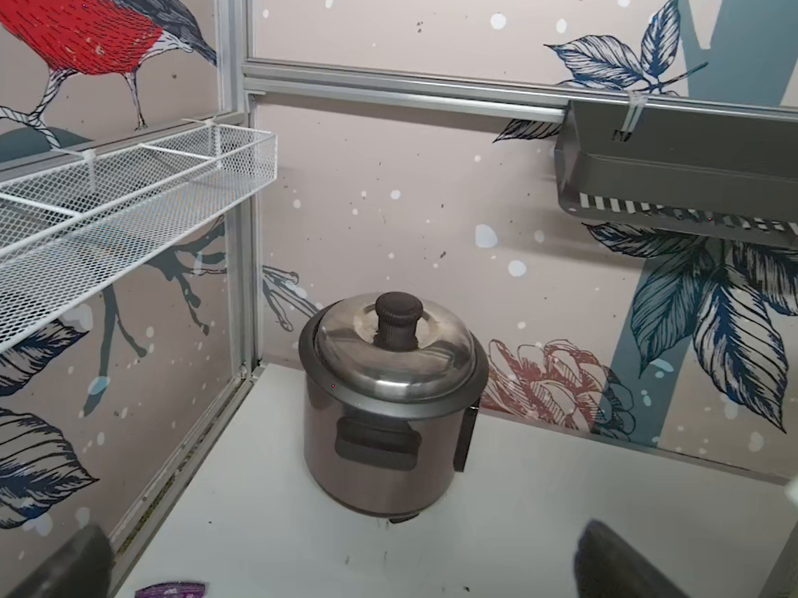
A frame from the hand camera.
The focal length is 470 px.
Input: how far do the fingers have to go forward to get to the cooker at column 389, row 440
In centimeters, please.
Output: 27.0 centimeters along the approach axis.
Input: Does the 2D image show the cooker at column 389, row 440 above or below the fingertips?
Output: In the 2D image, the cooker at column 389, row 440 is above the fingertips.
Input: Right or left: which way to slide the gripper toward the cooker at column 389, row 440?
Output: Looks like right.
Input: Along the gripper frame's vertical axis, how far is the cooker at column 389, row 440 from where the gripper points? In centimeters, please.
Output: Shift 24.3 centimeters down.
